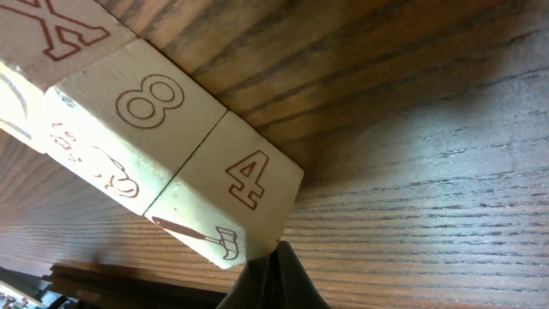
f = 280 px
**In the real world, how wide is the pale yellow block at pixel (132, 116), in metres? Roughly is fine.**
0.03 metres

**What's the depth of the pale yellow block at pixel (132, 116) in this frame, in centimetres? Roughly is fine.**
7 centimetres

